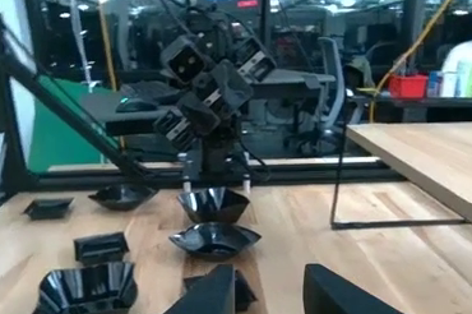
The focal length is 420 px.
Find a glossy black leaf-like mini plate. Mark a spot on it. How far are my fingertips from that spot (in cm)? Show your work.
Where the fingertips would meet: pixel (276, 278), depth ≈ 10.9 cm
Glossy black leaf-like mini plate: pixel (211, 240), depth ≈ 50.3 cm
Ahead = object depth - fingertip depth = 50.3 - 10.9 = 39.4 cm
Right of the fingertips ≈ -4.1 cm
Down from the fingertips ≈ 2.1 cm
Straight-line distance = √(ahead² + right² + down²) = √(39.4² + (-4.1)² + 2.1²) = 39.7 cm
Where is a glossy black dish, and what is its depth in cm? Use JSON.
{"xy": [87, 299], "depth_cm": 40.1}
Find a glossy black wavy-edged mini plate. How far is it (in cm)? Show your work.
Position in the image: (97, 248)
Edges: (74, 253), (127, 245)
Apparent size = √((127 - 74)² + (253 - 245)²) = 54 px
Physical size ≈ 6.3 cm
Distance from the camera = focal length · physical size / apparent size = 420 · 6.3 / 54 = 49.0 cm
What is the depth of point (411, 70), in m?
2.46
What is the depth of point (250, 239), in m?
0.50
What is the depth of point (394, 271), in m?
0.47
